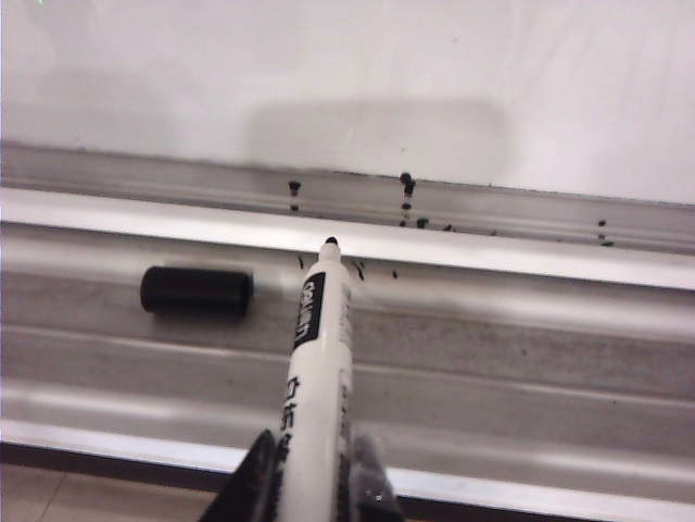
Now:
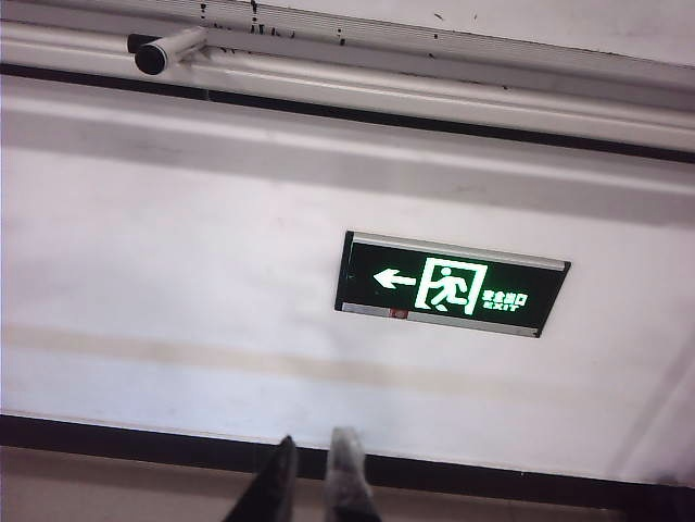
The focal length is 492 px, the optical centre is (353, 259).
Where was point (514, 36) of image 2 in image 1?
out of view
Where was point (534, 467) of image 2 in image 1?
out of view
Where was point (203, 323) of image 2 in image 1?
hidden
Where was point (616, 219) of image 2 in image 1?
out of view
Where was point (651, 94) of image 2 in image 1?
out of view
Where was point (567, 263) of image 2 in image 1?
out of view
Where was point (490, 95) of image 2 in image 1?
out of view
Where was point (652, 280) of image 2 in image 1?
out of view
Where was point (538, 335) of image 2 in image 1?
out of view
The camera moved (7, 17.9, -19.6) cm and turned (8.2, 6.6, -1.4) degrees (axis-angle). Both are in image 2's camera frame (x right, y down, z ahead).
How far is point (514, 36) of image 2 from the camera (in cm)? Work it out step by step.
In image 1: out of view, so can't triangulate
Depth: about 36.2 cm
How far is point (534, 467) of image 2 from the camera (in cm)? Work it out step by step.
In image 1: out of view, so can't triangulate
Depth: about 103.2 cm
